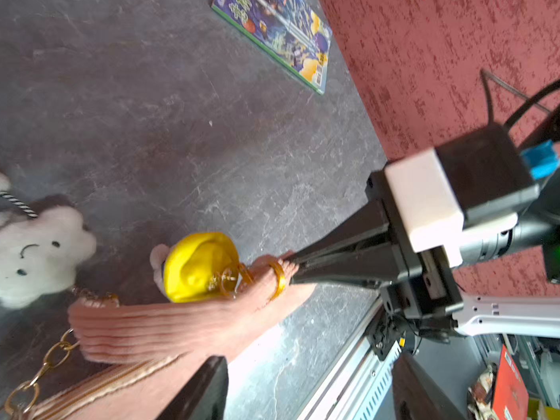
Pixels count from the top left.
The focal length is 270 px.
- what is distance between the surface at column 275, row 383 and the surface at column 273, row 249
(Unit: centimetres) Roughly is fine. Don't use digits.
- Nineteen centimetres.
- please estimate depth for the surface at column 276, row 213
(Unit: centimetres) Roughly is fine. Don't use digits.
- Forty-seven centimetres.
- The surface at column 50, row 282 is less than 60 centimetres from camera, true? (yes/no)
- Yes.
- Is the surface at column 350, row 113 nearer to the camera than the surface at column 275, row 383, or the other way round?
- The surface at column 275, row 383.
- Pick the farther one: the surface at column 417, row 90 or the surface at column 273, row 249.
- The surface at column 417, row 90.
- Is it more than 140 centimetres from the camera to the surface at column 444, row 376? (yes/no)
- No.
